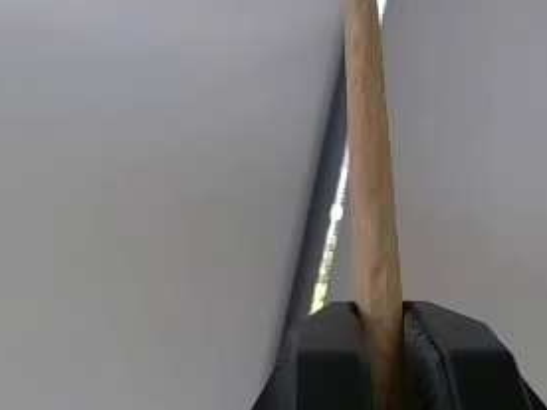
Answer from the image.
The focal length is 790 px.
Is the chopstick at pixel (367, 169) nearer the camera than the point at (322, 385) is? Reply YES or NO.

NO

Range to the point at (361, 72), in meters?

0.114 meters

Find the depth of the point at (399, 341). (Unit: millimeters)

90 millimeters

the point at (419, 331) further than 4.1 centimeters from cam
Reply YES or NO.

YES

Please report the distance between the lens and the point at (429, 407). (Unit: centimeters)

7.4 centimeters

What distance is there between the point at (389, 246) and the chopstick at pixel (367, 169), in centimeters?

1.2 centimeters

